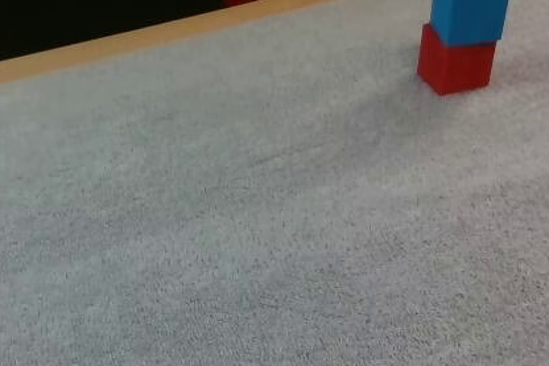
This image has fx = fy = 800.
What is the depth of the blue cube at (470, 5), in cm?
53.0
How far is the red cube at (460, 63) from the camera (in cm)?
56.7
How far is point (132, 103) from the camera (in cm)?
62.2
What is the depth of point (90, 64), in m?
0.675
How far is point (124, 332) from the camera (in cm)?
44.2
